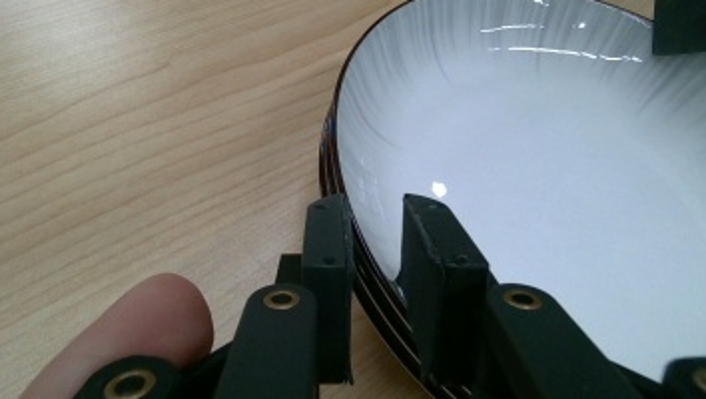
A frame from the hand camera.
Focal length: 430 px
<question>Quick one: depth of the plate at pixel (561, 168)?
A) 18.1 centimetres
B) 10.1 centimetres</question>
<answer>A</answer>
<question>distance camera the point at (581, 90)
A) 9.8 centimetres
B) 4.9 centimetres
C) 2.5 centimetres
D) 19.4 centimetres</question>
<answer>D</answer>
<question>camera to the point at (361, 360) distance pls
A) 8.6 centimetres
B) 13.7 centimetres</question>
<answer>B</answer>
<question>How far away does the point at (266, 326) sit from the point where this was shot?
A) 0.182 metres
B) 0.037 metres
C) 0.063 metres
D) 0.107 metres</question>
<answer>C</answer>
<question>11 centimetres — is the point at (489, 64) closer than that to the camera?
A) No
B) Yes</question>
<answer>A</answer>
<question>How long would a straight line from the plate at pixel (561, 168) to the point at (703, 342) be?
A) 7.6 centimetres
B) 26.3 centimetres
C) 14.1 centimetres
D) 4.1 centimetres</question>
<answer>A</answer>
